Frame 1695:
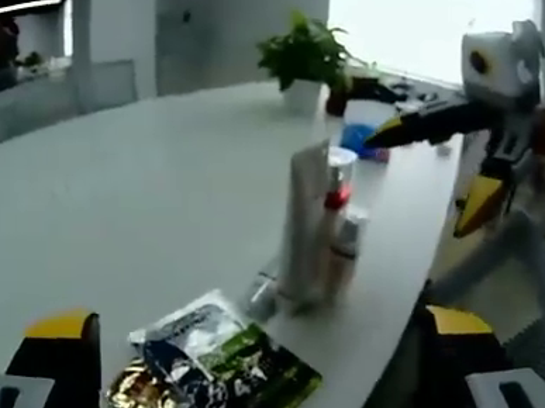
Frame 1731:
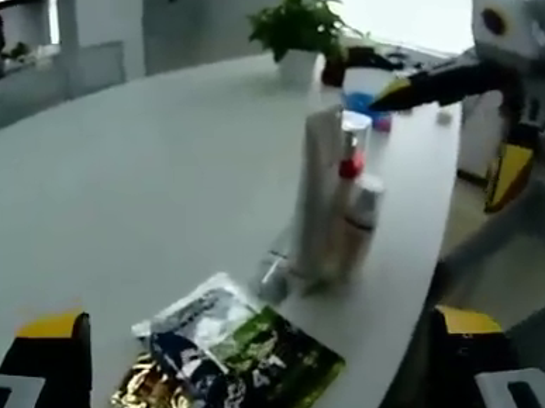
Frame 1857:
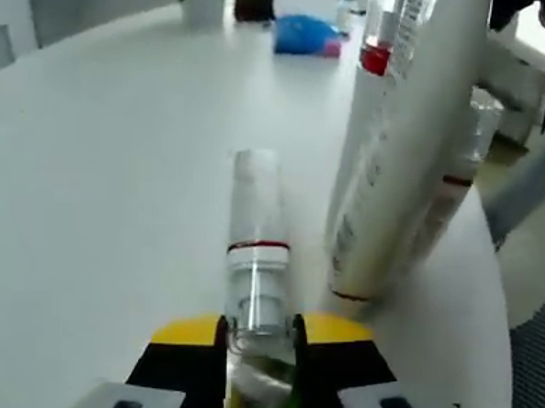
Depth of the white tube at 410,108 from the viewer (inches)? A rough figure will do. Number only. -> 3
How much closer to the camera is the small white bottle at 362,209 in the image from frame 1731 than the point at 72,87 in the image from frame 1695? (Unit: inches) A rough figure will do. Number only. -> 28
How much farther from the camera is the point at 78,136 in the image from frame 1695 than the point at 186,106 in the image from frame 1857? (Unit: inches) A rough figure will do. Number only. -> 16
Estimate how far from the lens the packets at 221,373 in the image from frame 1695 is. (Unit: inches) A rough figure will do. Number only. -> 9
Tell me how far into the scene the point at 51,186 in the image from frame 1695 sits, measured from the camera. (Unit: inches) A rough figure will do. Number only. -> 19
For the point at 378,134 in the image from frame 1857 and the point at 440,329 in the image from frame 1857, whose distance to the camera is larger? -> point at 440,329 in the image from frame 1857
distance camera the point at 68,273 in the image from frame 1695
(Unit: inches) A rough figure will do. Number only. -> 12
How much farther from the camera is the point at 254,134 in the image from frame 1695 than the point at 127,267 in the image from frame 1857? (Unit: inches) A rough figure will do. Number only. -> 25
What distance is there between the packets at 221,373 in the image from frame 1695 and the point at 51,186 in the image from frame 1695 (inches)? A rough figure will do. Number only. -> 20
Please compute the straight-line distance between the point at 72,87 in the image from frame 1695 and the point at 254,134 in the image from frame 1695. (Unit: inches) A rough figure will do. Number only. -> 32
